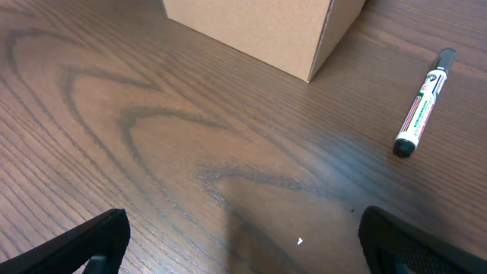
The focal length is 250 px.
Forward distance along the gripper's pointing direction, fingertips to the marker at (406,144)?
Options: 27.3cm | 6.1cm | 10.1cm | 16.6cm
10.1cm
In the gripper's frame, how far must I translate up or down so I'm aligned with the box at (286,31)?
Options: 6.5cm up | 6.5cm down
6.5cm up
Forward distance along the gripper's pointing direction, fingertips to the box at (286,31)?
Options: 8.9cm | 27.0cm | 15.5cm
15.5cm
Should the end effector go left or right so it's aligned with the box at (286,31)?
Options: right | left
right
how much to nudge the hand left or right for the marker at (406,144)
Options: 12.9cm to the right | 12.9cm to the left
12.9cm to the right
